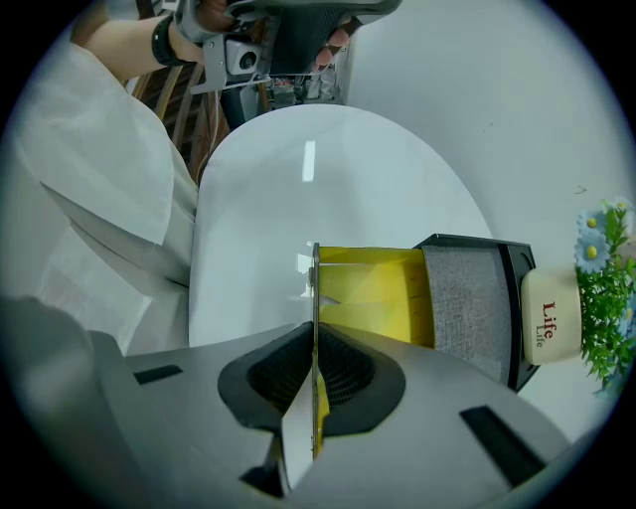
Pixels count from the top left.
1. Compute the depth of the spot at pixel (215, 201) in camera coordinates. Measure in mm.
217
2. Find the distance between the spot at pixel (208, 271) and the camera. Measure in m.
0.181
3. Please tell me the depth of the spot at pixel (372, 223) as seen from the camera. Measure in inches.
8.4
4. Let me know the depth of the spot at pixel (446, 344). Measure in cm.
10.1
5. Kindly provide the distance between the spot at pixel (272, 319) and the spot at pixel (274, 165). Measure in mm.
253
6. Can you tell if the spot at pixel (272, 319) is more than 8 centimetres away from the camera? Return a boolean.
True
